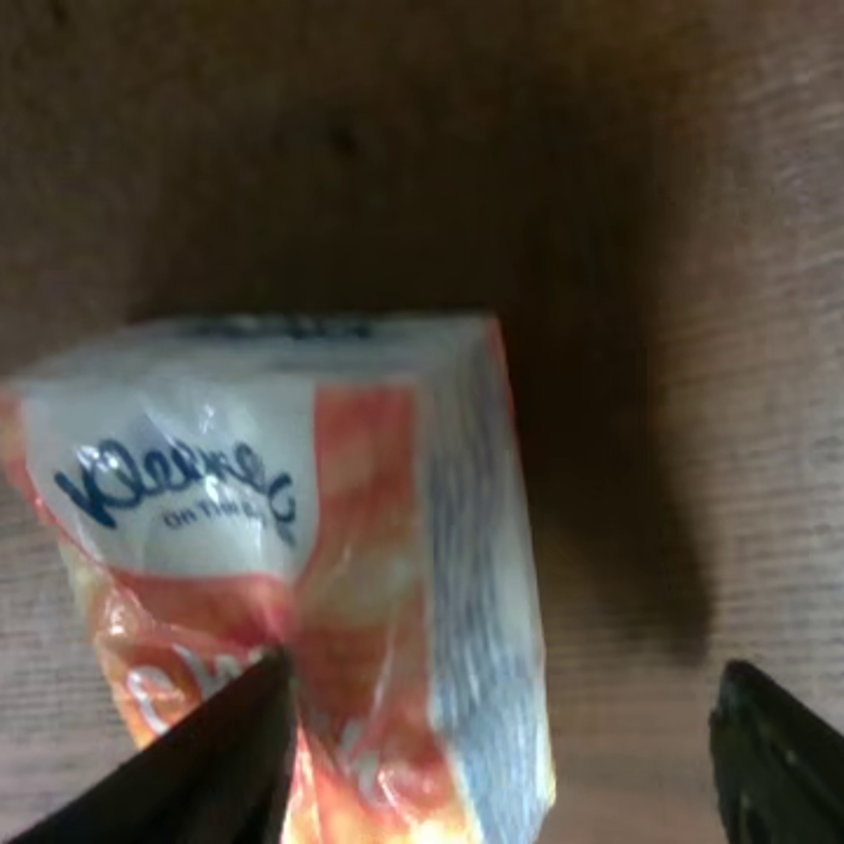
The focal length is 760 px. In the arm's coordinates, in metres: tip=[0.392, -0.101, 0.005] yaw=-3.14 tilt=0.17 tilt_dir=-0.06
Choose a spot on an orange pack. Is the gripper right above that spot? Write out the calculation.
Orange pack: pixel (261, 465)
Going straight down, the gripper lands at: (500, 698)
Offset right in the image ≈ -0.022 m
Offset up in the image ≈ 0.037 m
Image right, in the arm's axes = (cos(yaw), sin(yaw)) = (cos(-3.14), sin(-3.14)) = (-1.000, -0.002)
Image up, in the arm's axes = (-sin(yaw), cos(yaw)) = (0.002, -1.000)
Move = offset right * image right + offset up * image up = -0.022 * (-1.000, -0.002) + 0.037 * (0.002, -1.000) = (0.022, -0.037) m
Goal = tip + move = (0.392, -0.101) + (0.022, -0.037) = (0.414, -0.138) m
Distance to move = sqrt(0.022^2 + (-0.037)^2) = 0.043 m
Lined up (within 0.02 m)? 0.043 >= 0.02, so no
